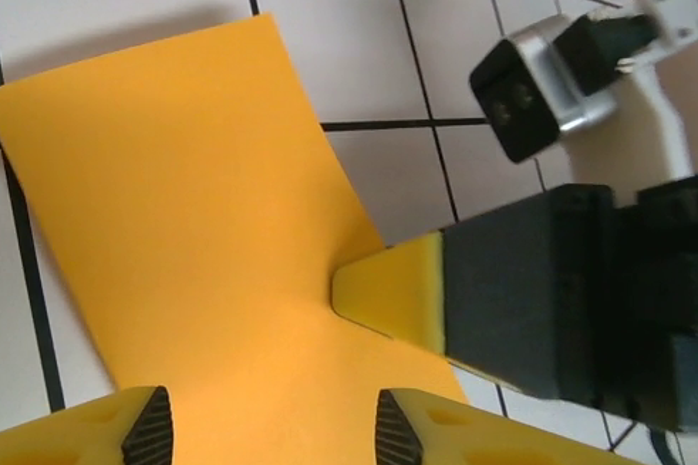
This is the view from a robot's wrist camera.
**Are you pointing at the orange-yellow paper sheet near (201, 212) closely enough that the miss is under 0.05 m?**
yes

